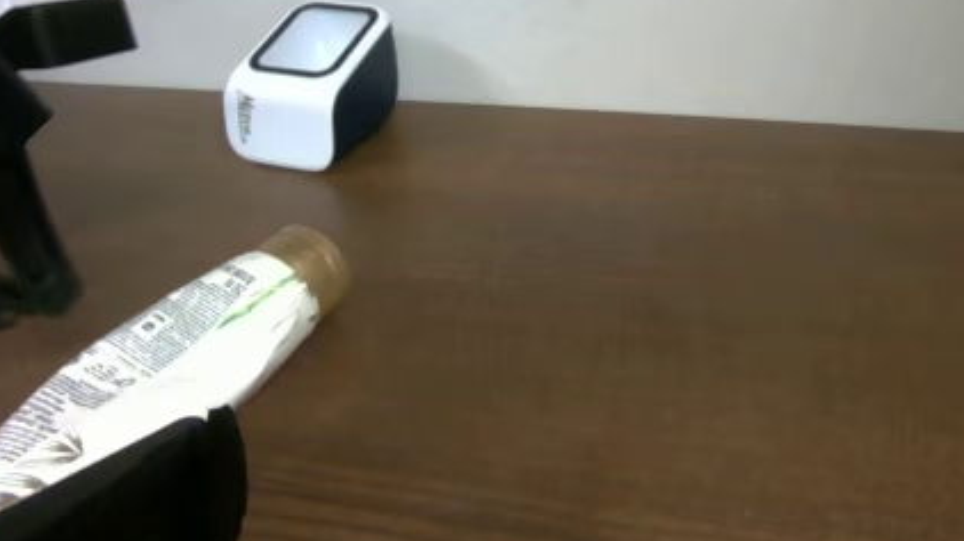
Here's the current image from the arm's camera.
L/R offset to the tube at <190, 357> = left by 17 cm
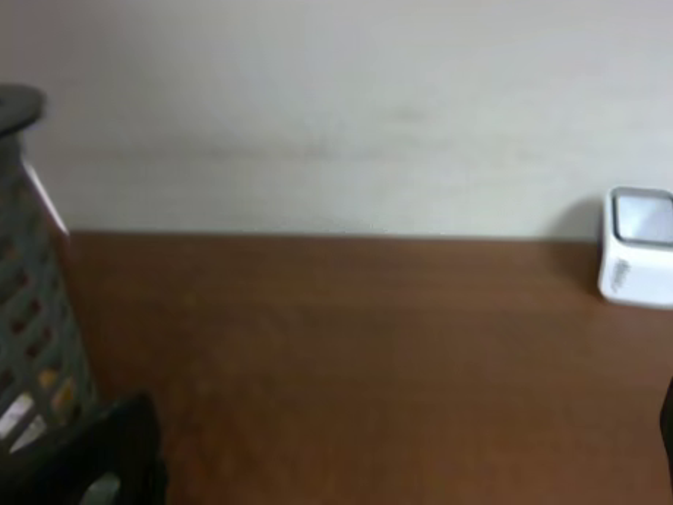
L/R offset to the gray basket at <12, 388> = left by 22 cm
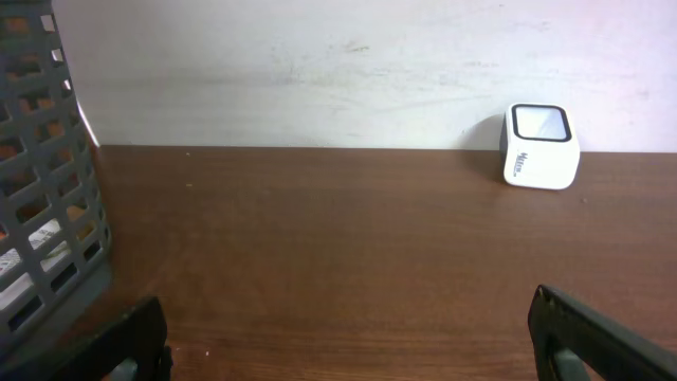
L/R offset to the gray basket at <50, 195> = left by 22 cm
